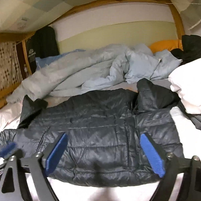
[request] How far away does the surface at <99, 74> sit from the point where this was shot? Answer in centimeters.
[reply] about 69 cm
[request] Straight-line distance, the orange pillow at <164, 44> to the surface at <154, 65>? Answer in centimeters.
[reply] about 42 cm
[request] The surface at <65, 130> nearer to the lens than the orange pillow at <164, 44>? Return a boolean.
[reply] true
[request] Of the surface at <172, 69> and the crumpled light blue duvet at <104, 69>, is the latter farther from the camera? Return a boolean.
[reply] true
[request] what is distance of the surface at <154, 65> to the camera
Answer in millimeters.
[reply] about 567 mm
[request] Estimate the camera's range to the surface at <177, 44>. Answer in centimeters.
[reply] about 65 cm
